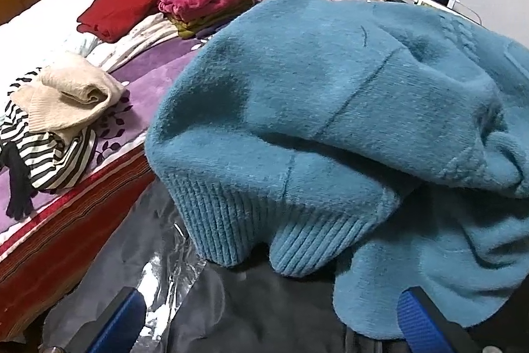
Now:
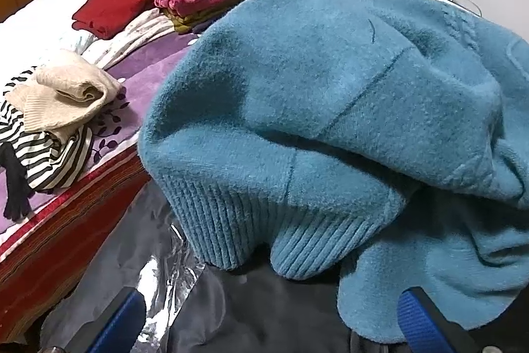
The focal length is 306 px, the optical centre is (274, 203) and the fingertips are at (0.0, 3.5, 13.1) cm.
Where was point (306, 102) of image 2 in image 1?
[304, 102]
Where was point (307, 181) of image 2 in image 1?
[304, 181]
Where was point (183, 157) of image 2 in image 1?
[188, 157]
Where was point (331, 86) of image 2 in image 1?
[327, 87]
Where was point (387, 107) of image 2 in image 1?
[380, 106]
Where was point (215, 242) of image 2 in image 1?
[216, 239]
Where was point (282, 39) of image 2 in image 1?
[281, 45]
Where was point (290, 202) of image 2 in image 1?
[288, 200]
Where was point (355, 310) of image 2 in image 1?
[350, 306]
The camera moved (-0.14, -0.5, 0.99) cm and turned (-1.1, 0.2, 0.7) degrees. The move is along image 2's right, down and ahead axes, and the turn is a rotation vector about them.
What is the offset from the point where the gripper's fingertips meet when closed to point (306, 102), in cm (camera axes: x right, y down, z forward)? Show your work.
Match in image 1: (304, 102)
Lens distortion: small
Corrected for the turn = (304, 102) rotated by (1.1, -0.2, -0.7) degrees = (302, 95)
Shift in y = 95 - 102 = -7 px, too small to triangulate
Depth by eye: about 16.7 cm
Right of the camera: about 1.8 cm
Down from the camera: about -5.8 cm
From the fingertips = (right, down, depth) - fingertips = (1.8, -5.8, 16.7) - (0.0, 3.5, 13.1) = (1.8, -9.3, 3.6) cm
Between the fingers? no
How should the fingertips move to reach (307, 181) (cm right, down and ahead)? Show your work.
Match in image 1: (304, 181)
Lens distortion: small
Corrected for the turn = (304, 181) rotated by (1.1, -0.2, -0.7) degrees = (303, 175)
Shift in y = 175 - 181 = -6 px, too small to triangulate
Depth by eye: about 18.8 cm
Right of the camera = (x - centre x) * depth / focal length = (307 - 274) * 18.8 / 306 = 2.0 cm
Down from the camera = (y - centre y) * depth / focal length = (181 - 203) * 18.8 / 306 = -1.4 cm
From the fingertips = (right, down, depth) - fingertips = (2.0, -1.4, 18.8) - (0.0, 3.5, 13.1) = (2.0, -4.9, 5.7) cm
Between the fingers? no
